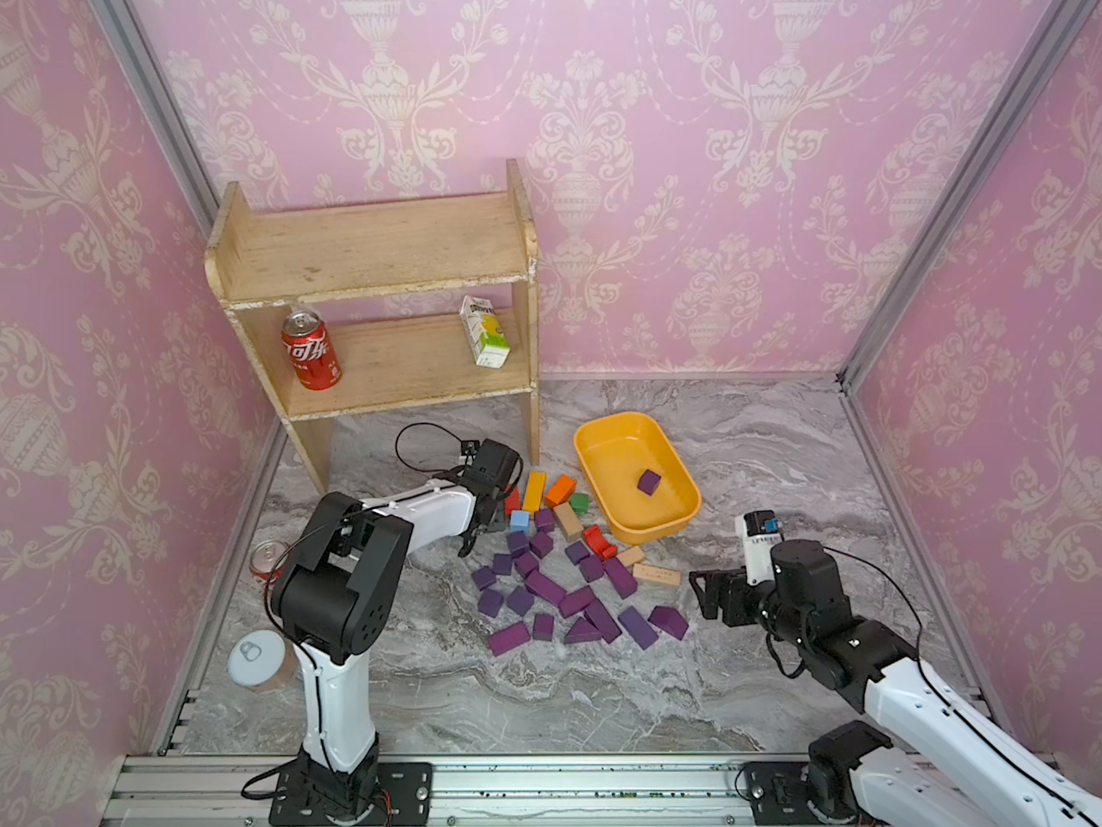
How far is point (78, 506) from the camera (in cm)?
71.1
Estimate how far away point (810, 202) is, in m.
0.96
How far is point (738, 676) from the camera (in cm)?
85.3
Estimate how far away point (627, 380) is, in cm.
122.7
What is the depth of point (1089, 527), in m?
0.73
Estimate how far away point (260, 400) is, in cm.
85.0
